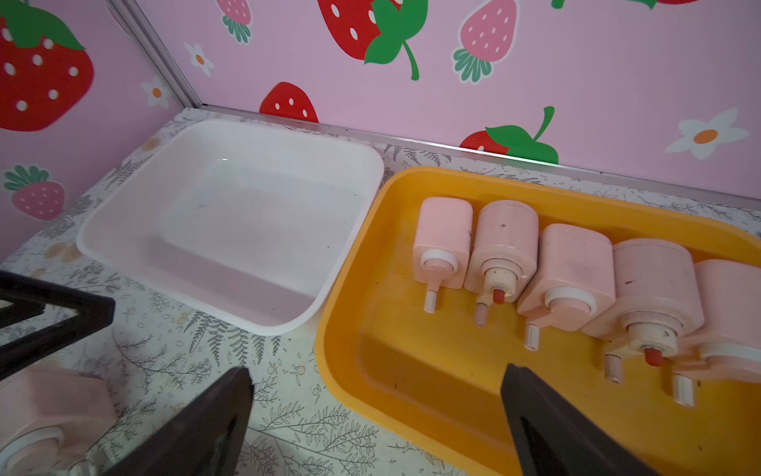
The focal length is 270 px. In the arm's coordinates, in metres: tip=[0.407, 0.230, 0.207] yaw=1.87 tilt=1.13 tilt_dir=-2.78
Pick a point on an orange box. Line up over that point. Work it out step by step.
Orange box: pixel (341, 313)
Where the gripper would land: (398, 421)
Gap right in the image: about -0.052 m
Gap up in the image: about 0.083 m
Image right, in the arm's axes = (cos(yaw), sin(yaw)) = (cos(1.87), sin(1.87)) = (-0.295, 0.956)
Image up, in the arm's axes = (-sin(yaw), cos(yaw)) = (-0.956, -0.295)
Move = gap right * image right + gap up * image up = -0.052 * (-0.295, 0.956) + 0.083 * (-0.956, -0.295) = (-0.064, -0.074) m
Target = tip + move = (0.407, 0.230) + (-0.064, -0.074) = (0.343, 0.156) m
Length of the move = sqrt((-0.064)^2 + (-0.074)^2) = 0.098 m
Lined up before moving (within 0.02 m)? 0.098 >= 0.02, so no
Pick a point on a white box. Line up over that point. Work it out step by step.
White box: pixel (82, 243)
Where the gripper would land: (398, 421)
Gap right in the image: about -0.376 m
Gap up in the image: about 0.168 m
Image right, in the arm's axes = (cos(yaw), sin(yaw)) = (cos(1.87), sin(1.87)) = (-0.295, 0.956)
Image up, in the arm's axes = (-sin(yaw), cos(yaw)) = (-0.956, -0.295)
Move = gap right * image right + gap up * image up = -0.376 * (-0.295, 0.956) + 0.168 * (-0.956, -0.295) = (-0.050, -0.409) m
Target = tip + move = (0.407, 0.230) + (-0.050, -0.409) = (0.357, -0.179) m
Length of the move = sqrt((-0.050)^2 + (-0.409)^2) = 0.412 m
Lined up before moving (within 0.02 m)? 0.412 >= 0.02, so no
